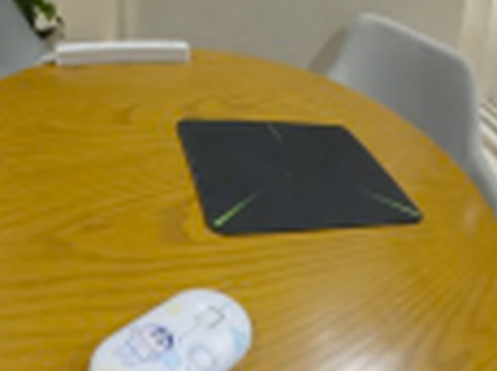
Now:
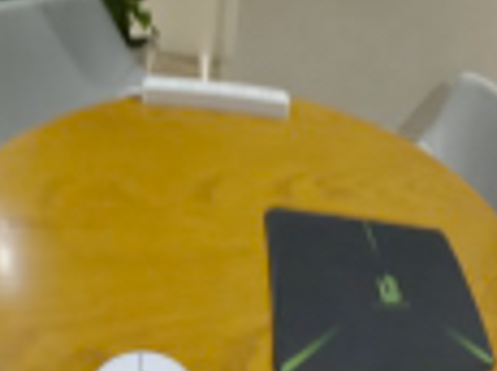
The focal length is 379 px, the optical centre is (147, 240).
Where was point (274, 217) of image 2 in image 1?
[185, 125]
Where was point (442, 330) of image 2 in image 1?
[358, 191]
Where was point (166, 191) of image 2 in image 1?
[88, 120]
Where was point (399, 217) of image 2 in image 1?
[301, 119]
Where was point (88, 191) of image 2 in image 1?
[20, 130]
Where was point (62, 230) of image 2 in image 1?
[2, 159]
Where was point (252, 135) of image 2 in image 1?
[159, 75]
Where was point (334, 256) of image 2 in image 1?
[244, 146]
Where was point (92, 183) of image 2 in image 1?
[22, 124]
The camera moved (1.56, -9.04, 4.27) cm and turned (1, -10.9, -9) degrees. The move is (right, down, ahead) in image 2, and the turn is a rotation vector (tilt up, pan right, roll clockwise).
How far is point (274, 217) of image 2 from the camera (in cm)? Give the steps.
Match in image 1: (185, 125)
Lens distortion: too large to triangulate
Estimated depth ≈ 37.8 cm
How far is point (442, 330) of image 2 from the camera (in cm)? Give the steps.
Match in image 1: (358, 191)
Lens distortion: too large to triangulate
Estimated depth ≈ 26.6 cm
